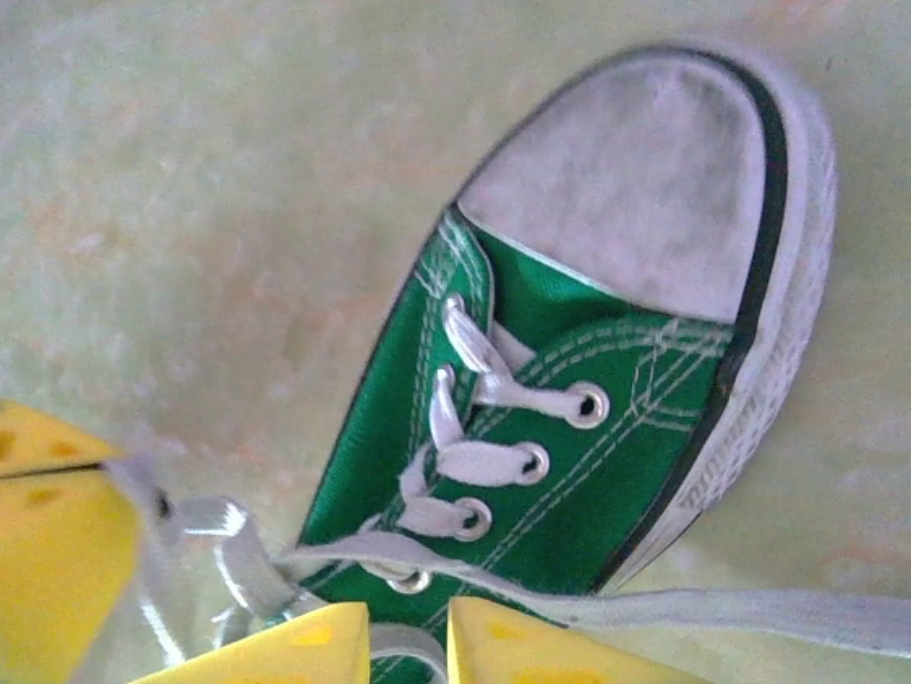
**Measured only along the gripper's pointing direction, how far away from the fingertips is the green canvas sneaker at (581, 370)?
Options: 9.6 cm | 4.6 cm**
4.6 cm

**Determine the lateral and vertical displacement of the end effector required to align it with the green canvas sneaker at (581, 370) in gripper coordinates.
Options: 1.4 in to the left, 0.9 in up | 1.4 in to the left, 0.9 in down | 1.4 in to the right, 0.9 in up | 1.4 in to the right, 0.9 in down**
1.4 in to the right, 0.9 in up

